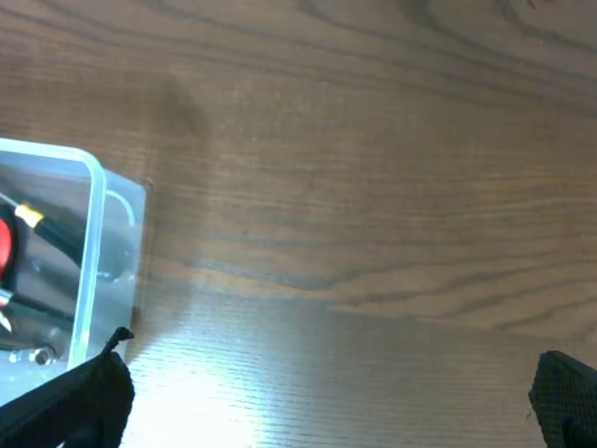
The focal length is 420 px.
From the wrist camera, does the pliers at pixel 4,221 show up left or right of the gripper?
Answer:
Left
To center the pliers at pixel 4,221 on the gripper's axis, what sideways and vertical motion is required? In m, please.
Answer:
Left 0.268 metres, down 0.063 metres
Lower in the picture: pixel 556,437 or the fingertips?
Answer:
Pixel 556,437
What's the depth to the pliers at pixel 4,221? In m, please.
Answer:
Around 0.342 metres
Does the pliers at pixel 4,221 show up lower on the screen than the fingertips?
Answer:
No
